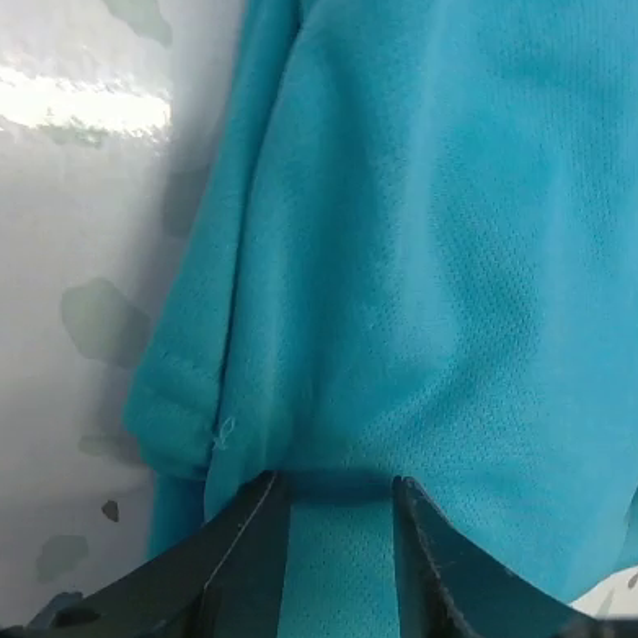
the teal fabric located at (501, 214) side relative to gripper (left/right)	right
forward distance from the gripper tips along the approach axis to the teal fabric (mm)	43
